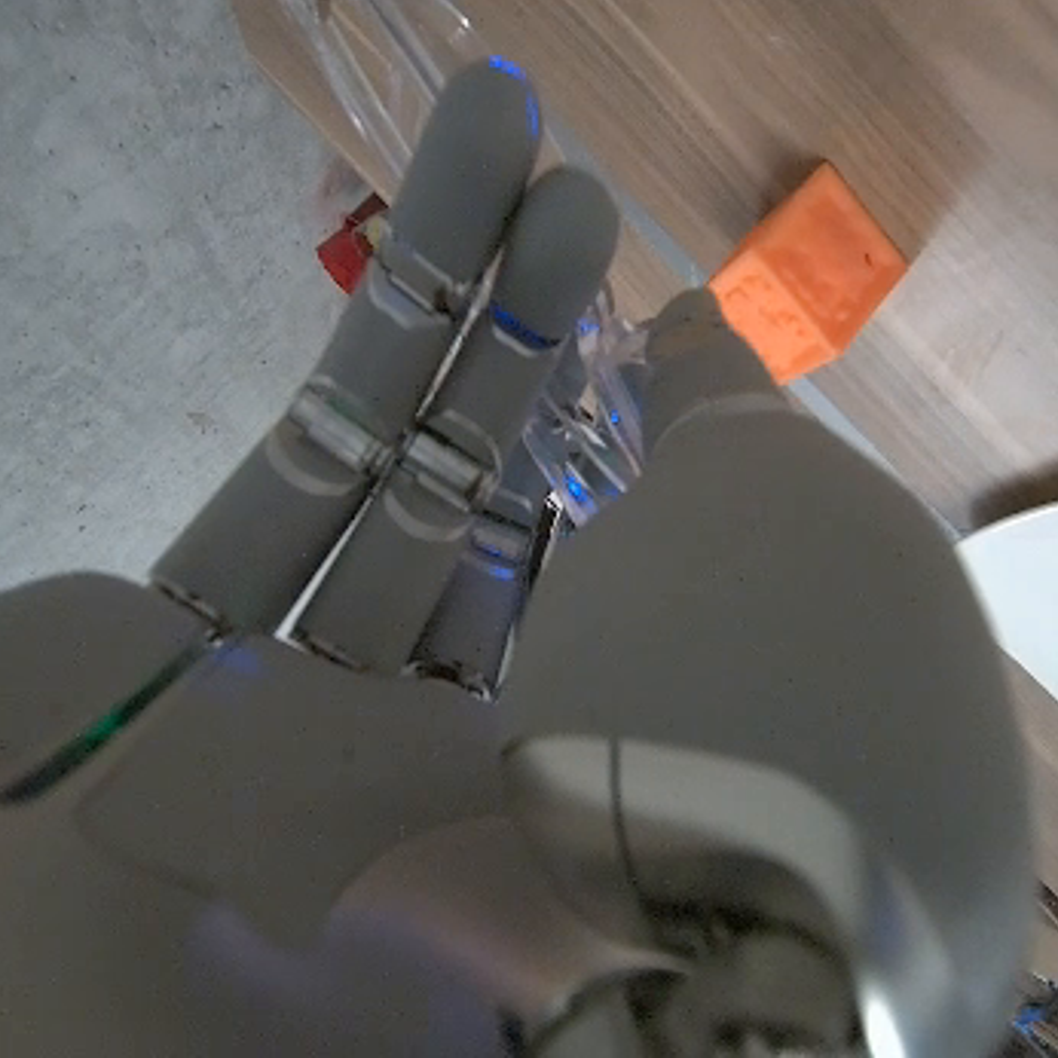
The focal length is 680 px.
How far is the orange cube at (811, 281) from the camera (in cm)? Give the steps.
Real size ≈ 5.8 cm
Opposite edges: (758, 224), (858, 331)
Apparent size = √((858 − 758)² + (331 − 224)²) = 146 px
Depth = focal length × real size / apparent size = 680 × 5.8 / 146 = 27.0 cm
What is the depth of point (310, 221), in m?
0.90
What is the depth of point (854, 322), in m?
0.28
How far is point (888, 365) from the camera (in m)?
0.33
